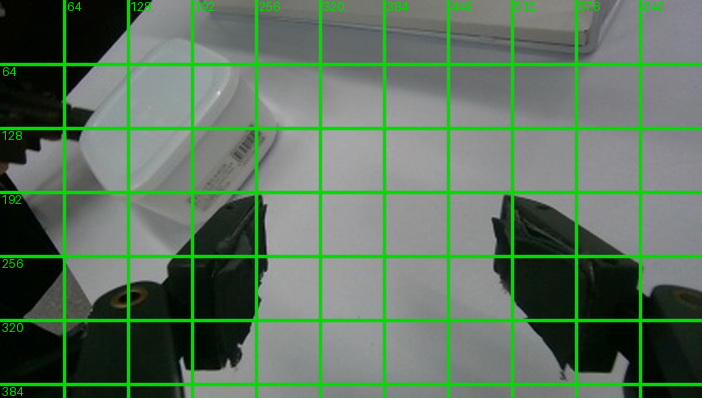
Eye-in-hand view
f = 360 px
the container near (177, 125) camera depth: 221 mm
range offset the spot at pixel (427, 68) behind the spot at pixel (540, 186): 65 mm
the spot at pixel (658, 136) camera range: 165 mm
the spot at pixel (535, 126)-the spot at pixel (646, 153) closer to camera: the spot at pixel (646, 153)
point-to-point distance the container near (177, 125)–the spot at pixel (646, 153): 251 mm
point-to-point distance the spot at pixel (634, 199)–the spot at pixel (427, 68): 142 mm
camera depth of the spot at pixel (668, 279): 141 mm
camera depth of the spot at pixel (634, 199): 158 mm
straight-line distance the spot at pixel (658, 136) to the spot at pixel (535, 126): 52 mm
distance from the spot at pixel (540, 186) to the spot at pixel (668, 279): 61 mm
